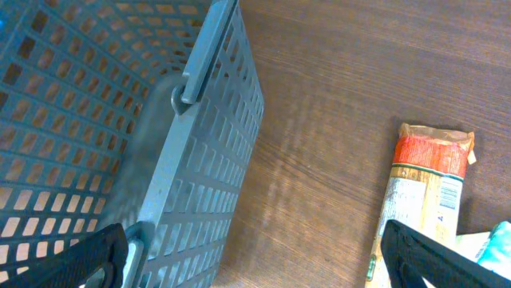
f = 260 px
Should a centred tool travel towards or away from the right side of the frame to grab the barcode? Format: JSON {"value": "towards"}
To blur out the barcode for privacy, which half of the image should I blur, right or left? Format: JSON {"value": "right"}
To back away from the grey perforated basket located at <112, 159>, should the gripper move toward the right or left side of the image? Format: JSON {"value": "right"}
